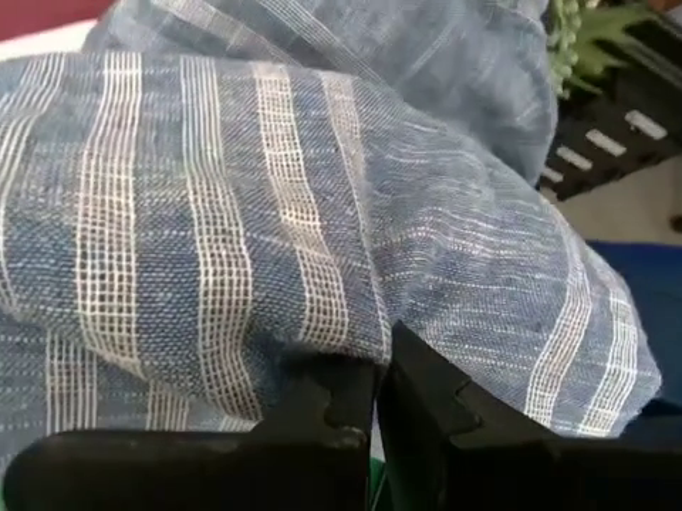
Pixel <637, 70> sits 432 millimetres from the camera.
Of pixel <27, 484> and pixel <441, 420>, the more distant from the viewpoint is pixel <441, 420>.
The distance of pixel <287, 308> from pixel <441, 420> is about 31 millimetres.
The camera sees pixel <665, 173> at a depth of 1638 millimetres.
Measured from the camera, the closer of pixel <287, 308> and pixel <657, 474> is pixel <657, 474>.
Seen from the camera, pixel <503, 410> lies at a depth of 64 millimetres.
